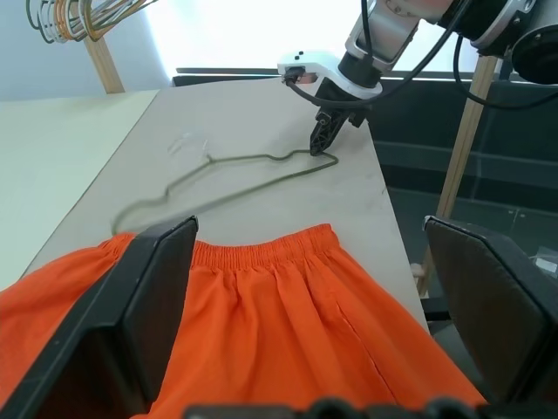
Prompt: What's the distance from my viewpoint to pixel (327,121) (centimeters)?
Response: approx. 42.4 centimeters

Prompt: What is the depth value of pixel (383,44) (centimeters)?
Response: approx. 35.6 centimeters

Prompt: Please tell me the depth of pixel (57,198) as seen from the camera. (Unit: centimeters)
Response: approx. 46.0 centimeters

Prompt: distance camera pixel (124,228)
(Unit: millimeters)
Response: approx. 396 millimeters

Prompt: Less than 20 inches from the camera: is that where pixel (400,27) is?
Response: yes

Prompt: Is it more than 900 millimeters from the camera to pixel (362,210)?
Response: no

